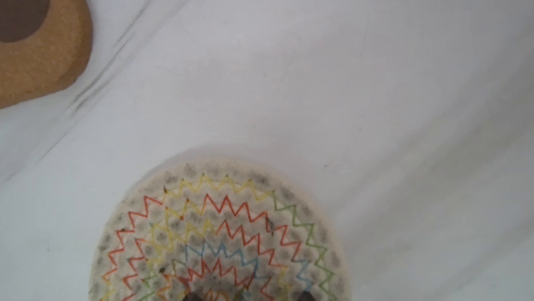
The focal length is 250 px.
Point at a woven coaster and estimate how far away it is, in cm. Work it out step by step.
Pixel: (213, 229)
Edges: (90, 281), (348, 278)
Apparent size = sqrt((348 - 90)^2 + (281 - 278)^2) = 258 px
True size: about 10.8 cm
Distance = focal length * true size / apparent size = 250 * 10.8 / 258 = 10.5 cm
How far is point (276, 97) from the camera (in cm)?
10.2
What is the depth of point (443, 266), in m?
0.097
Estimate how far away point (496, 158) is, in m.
0.095
